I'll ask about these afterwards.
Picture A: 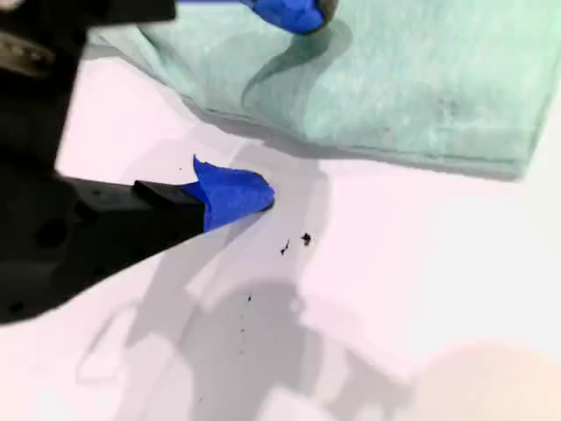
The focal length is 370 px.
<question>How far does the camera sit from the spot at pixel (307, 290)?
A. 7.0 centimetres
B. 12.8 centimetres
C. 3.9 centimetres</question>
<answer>B</answer>
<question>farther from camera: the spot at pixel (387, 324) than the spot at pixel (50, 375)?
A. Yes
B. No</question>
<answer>B</answer>
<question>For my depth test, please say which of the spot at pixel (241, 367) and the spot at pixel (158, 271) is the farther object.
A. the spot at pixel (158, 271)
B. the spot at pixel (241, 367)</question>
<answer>A</answer>
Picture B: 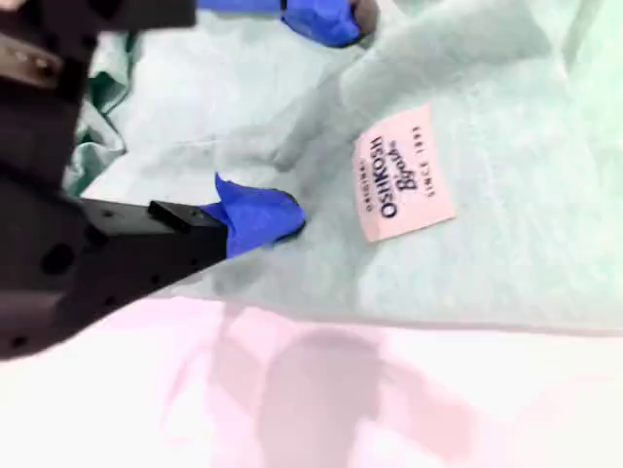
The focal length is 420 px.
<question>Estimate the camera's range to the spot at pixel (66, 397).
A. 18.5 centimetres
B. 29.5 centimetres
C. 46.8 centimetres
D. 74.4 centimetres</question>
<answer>A</answer>
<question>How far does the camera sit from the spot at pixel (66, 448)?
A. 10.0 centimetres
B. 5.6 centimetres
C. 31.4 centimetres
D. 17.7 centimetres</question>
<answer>D</answer>
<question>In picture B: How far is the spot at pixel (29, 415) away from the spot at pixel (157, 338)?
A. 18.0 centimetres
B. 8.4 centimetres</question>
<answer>B</answer>
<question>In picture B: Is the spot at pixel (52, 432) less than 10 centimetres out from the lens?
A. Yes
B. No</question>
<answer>B</answer>
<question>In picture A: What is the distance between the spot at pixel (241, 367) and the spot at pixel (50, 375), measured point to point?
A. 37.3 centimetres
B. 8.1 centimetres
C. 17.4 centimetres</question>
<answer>B</answer>
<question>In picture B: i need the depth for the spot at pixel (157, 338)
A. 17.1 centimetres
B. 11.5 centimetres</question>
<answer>A</answer>
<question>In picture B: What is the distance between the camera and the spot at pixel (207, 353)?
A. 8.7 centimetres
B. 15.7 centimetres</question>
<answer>B</answer>
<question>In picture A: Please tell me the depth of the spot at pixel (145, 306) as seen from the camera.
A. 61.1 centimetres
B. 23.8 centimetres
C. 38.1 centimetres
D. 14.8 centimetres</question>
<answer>D</answer>
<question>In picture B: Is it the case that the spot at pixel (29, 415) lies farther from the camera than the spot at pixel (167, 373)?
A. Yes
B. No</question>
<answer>A</answer>
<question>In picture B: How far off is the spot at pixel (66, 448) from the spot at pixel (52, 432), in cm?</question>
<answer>1.3 centimetres.</answer>
